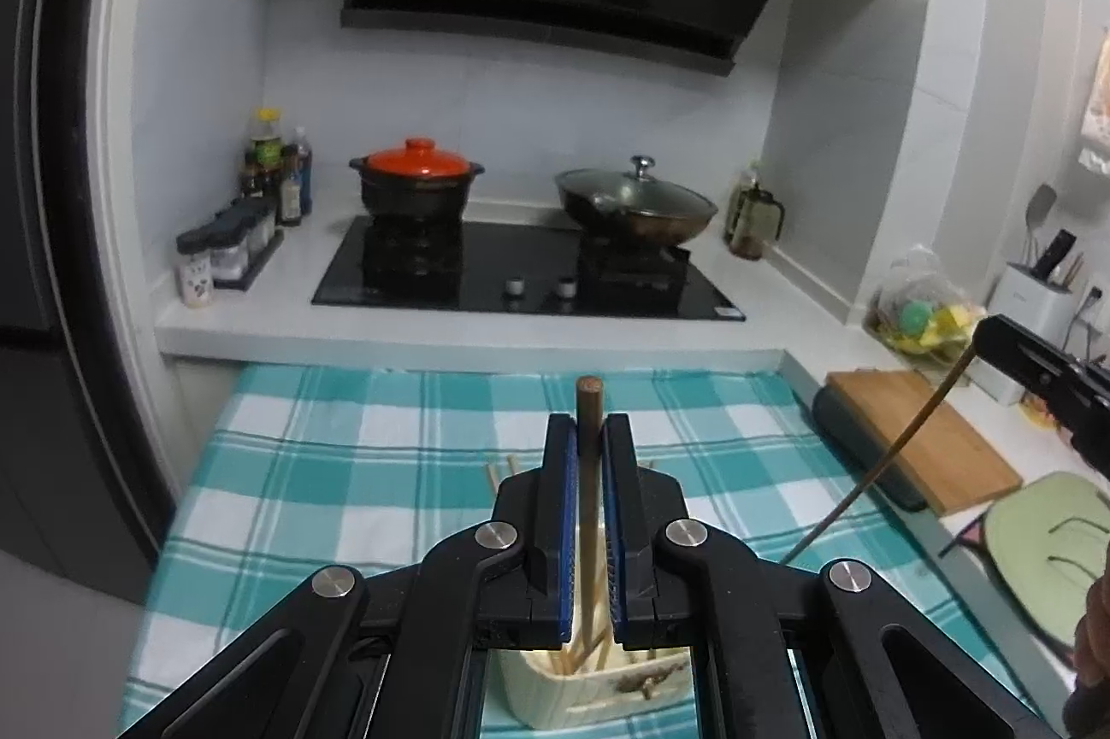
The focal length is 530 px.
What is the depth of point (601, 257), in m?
1.013
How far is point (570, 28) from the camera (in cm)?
100.9
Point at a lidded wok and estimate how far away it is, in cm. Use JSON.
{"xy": [635, 208], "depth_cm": 89.0}
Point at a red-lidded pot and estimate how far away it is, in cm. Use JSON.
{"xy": [416, 179], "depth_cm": 83.3}
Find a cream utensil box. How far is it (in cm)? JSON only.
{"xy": [587, 691], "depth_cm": 27.9}
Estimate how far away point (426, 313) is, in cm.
78.4
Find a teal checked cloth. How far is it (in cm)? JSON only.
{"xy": [330, 483], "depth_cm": 51.1}
